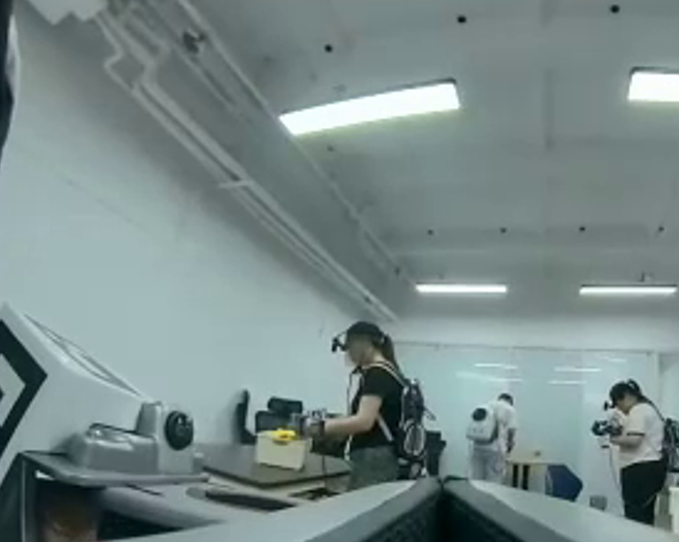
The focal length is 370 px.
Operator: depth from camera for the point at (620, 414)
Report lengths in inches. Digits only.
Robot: 82.3
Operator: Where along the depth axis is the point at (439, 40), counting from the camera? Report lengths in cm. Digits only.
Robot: 252.7
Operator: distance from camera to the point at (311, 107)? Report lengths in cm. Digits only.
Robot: 237.5
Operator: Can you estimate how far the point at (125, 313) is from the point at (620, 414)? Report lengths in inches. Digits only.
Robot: 151.4
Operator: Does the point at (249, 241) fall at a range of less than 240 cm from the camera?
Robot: No.
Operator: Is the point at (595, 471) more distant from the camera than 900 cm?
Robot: No.
